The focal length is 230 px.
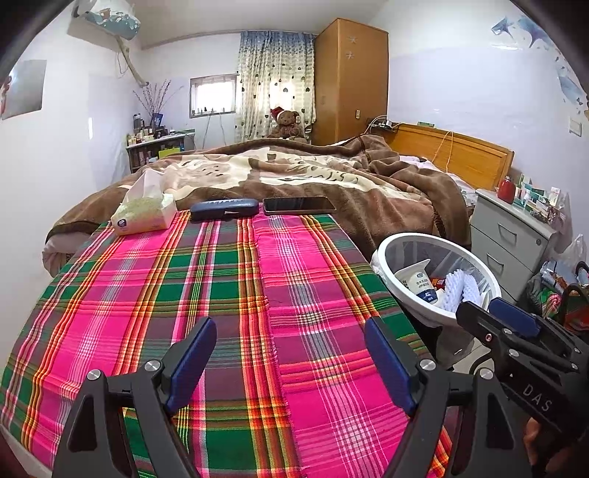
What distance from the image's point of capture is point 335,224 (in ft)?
1.423

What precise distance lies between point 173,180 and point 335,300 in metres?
0.925

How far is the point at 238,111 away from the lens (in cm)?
216.3

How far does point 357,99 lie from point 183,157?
5.257ft

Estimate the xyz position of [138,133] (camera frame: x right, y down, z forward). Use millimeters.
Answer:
(-1699, -1384, 1788)

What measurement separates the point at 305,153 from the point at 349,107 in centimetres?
80.2

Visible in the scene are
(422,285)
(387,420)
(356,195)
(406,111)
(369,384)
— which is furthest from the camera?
(406,111)

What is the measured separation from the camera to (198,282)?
0.921 feet

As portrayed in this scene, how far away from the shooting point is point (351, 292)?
0.897 ft

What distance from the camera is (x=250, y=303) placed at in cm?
25.5

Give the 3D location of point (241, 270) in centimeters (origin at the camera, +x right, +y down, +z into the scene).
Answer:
(-7.0, 1.7, 30.7)

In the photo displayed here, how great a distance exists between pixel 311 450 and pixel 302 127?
2.800 meters

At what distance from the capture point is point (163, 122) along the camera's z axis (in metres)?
2.011

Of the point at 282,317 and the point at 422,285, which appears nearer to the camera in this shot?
the point at 282,317

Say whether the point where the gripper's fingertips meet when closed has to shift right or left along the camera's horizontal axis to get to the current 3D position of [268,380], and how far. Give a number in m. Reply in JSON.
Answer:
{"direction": "left", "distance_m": 0.020}

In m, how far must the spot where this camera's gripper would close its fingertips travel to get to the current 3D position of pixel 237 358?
0.100

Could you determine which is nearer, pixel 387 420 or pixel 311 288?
pixel 387 420

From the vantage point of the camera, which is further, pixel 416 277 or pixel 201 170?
pixel 201 170

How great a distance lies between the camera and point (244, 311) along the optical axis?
24.5cm

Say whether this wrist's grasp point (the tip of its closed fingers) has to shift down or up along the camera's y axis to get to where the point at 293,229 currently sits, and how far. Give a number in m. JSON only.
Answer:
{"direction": "up", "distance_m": 0.086}

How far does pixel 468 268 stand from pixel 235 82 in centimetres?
284.0

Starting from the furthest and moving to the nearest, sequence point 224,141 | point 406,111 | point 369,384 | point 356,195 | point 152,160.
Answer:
point 224,141, point 152,160, point 406,111, point 356,195, point 369,384

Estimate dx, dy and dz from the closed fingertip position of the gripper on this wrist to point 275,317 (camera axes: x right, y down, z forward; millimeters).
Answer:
(-17, 29, 105)

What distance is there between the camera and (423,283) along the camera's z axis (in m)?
0.273

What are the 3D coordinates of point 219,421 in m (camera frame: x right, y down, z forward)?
(-0.057, 0.129, 0.138)

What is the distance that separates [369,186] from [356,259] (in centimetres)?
54.5

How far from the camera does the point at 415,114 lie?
1380mm
